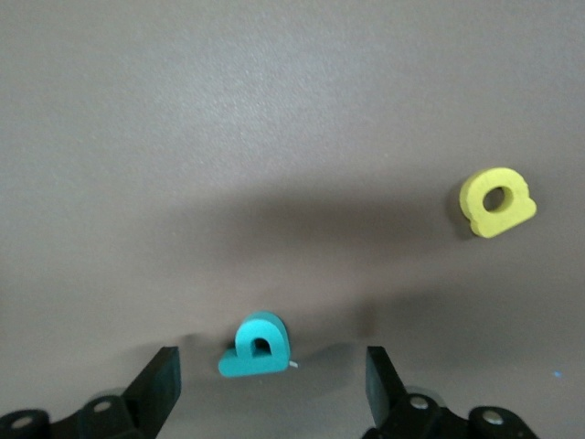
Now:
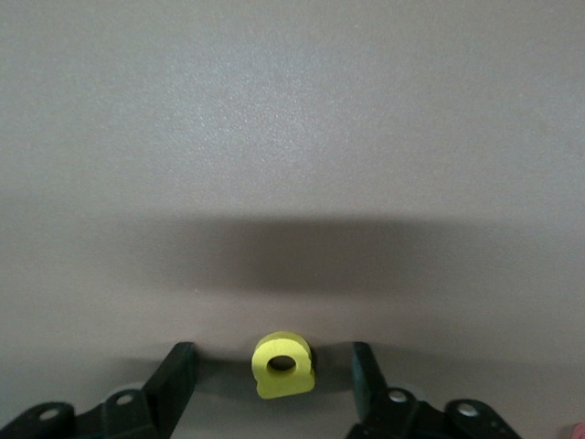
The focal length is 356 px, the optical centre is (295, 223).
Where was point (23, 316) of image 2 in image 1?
[227, 234]
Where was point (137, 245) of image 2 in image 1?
[317, 126]
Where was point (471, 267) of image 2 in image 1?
out of view
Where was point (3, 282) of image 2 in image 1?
[200, 206]
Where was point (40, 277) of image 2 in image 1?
[232, 190]
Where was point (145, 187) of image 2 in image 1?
[310, 64]
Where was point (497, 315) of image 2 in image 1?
out of view
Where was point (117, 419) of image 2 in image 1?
on the gripper
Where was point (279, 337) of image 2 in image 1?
[486, 172]
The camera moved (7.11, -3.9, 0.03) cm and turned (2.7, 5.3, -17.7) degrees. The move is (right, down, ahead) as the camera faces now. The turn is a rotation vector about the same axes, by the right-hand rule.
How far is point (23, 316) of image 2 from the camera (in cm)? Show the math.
Match in image 1: (227, 234)
Lens distortion: small
With the camera's turn undone = (227, 234) rotated by (-2.7, -5.3, 17.7) degrees = (190, 224)
Parallax in x = 190 - 23 = 167 px
Pixels from centre = 190 - 295 = -105 px
Depth = (focal length * move right - pixels from centre * move ahead) / parallax = (356 * 7.11 - (-105) * 0.03) / 167 = (2531.16 - (-3.15)) / 167 = 2534.31 / 167 = 15.2 cm
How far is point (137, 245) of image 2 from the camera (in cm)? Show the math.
Match in image 1: (317, 126)
Lens distortion: small
With the camera's turn undone = (317, 126) rotated by (-2.7, -5.3, 17.7) degrees = (310, 150)
Parallax in x = 310 - 137 = 173 px
Pixels from centre = 310 - 295 = 15 px
Depth = (focal length * move right - pixels from centre * move ahead) / parallax = (356 * 7.11 - 15 * 0.03) / 173 = (2531.16 - 0.45) / 173 = 2530.71 / 173 = 14.6 cm
